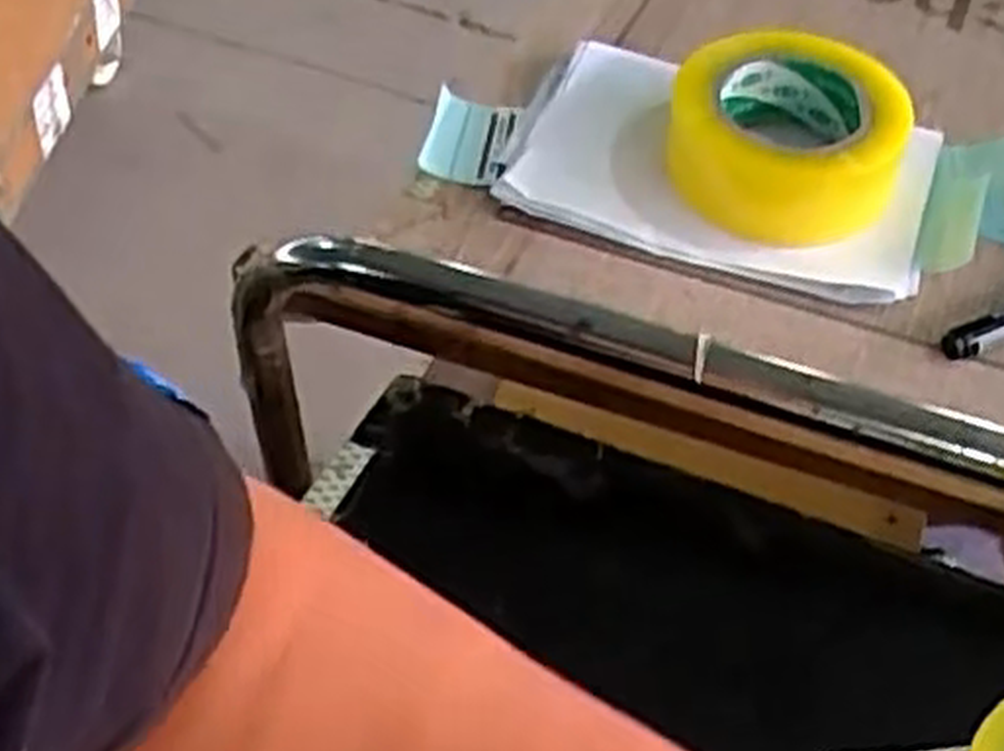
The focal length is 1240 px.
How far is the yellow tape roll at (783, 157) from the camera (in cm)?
66.6
